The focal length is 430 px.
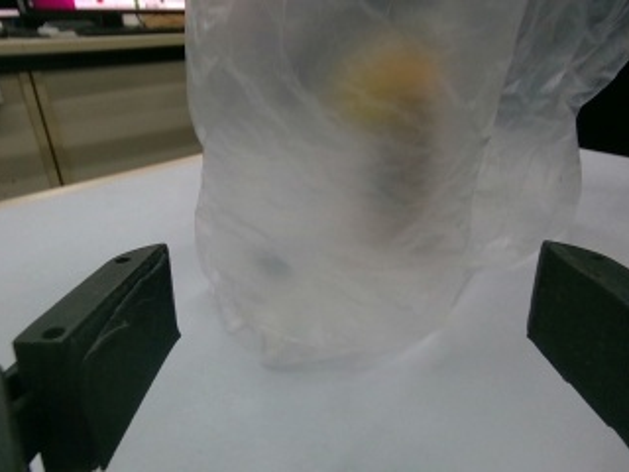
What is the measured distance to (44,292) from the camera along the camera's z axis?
285mm

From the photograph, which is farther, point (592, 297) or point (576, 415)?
point (576, 415)

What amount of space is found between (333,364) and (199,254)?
131mm

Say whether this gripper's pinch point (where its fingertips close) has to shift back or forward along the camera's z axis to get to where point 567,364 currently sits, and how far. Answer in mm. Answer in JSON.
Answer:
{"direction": "back", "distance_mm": 25}

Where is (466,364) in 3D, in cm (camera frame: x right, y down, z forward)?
(8.1, 6.9, 22.7)

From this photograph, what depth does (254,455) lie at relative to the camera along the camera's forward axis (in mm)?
185

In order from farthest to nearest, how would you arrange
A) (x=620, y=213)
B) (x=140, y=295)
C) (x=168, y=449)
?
(x=620, y=213), (x=168, y=449), (x=140, y=295)

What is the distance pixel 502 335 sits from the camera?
0.807 ft

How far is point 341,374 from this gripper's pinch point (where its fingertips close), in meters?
0.127

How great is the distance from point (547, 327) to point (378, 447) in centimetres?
12.0

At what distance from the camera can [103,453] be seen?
0.214 feet

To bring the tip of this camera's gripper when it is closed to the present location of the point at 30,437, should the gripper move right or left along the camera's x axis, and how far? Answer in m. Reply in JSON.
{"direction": "left", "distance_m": 0.049}

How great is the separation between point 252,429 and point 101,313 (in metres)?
0.150

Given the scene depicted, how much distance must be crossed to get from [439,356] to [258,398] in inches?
3.91

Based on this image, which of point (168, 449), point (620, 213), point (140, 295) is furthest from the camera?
point (620, 213)

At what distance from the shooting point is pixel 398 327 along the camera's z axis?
248 mm

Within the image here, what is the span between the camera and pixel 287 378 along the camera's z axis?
22.0 cm

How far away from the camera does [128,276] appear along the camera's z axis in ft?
0.252

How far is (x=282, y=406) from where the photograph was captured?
0.206 m

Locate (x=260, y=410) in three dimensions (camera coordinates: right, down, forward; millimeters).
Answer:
(-26, 84, 204)

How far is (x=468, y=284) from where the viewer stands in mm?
289

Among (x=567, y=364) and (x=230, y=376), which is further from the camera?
(x=230, y=376)

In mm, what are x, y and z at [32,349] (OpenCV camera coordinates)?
(-39, 16, 58)

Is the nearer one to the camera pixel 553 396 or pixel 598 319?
pixel 598 319

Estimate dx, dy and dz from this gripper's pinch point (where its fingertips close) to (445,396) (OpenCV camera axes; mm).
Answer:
(56, 71, 96)

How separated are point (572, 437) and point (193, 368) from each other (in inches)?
7.28

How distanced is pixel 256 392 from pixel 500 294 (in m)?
0.169
